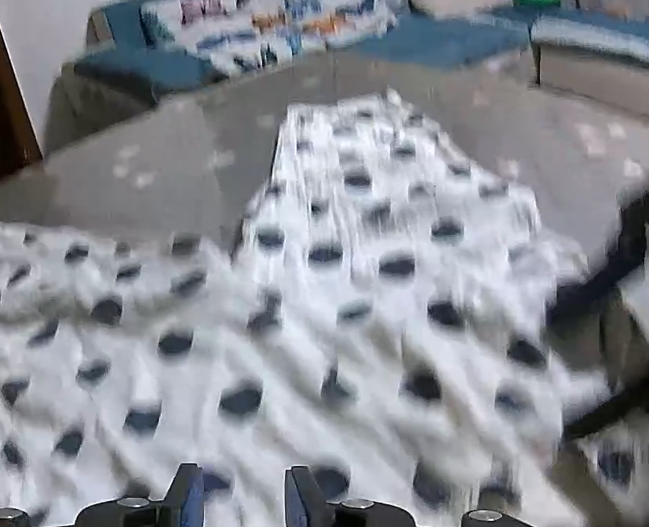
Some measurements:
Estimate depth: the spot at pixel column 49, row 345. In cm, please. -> 31.6 centimeters
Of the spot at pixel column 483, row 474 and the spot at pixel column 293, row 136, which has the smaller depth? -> the spot at pixel column 483, row 474
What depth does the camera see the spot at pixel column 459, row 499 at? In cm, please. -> 19.8 centimeters
